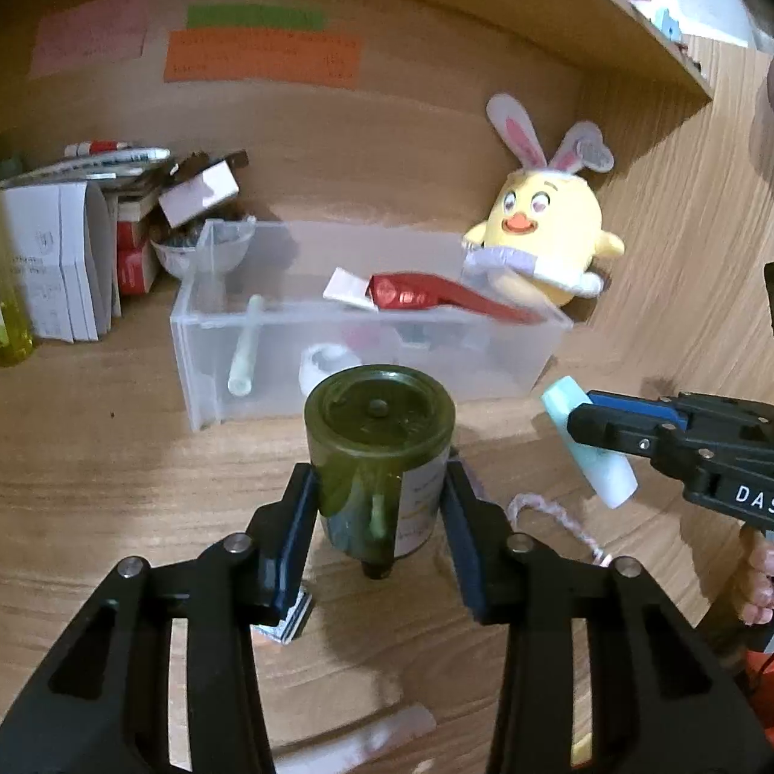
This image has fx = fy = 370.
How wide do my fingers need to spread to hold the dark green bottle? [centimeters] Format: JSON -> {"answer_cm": 3.5}
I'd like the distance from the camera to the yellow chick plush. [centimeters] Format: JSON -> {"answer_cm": 35.1}
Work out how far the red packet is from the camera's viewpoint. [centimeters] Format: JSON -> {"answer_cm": 25.8}
